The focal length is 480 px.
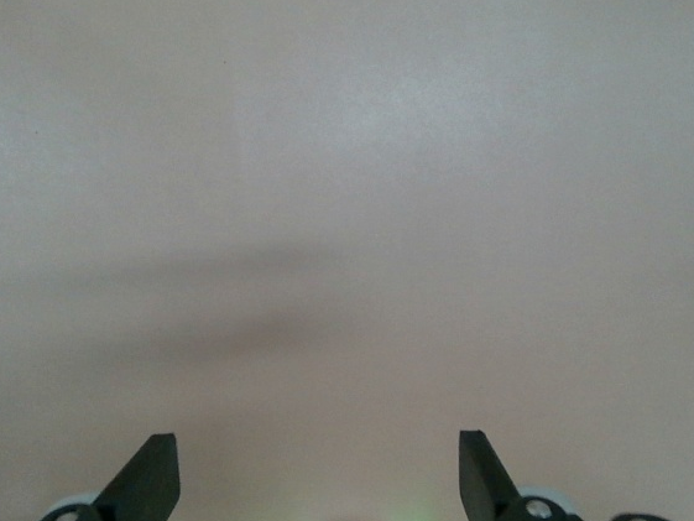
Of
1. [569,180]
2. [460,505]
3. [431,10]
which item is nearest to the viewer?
[431,10]

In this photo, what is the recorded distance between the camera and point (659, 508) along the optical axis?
0.715 metres

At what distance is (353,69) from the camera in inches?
22.94

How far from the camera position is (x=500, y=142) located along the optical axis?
604 millimetres

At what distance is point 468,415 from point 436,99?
43.4cm

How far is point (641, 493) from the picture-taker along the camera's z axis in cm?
70.9

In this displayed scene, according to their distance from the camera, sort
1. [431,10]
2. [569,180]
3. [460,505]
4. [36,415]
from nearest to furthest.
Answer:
[431,10], [569,180], [36,415], [460,505]

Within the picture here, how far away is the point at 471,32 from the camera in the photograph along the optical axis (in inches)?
22.70

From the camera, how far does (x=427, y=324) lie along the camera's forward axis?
0.651 metres

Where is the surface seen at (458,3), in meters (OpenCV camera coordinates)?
(0.133, -0.308, 0.570)

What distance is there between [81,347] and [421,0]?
24.50 inches

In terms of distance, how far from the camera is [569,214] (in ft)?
2.048

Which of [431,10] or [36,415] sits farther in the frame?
[36,415]

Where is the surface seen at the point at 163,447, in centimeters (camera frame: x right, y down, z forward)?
(-5.4, 5.5, 14.0)

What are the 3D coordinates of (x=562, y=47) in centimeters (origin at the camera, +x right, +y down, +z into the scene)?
(26.4, -26.1, 58.2)

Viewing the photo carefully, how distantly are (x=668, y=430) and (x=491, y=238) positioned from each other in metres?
0.400

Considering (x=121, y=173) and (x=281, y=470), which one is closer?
(x=121, y=173)

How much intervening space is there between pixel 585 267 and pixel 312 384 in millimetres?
404

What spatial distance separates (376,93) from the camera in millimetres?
589

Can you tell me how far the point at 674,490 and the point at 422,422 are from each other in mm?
406

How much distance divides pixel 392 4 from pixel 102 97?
14.47 inches

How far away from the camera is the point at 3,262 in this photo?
0.617 m

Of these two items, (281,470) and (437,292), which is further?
(281,470)
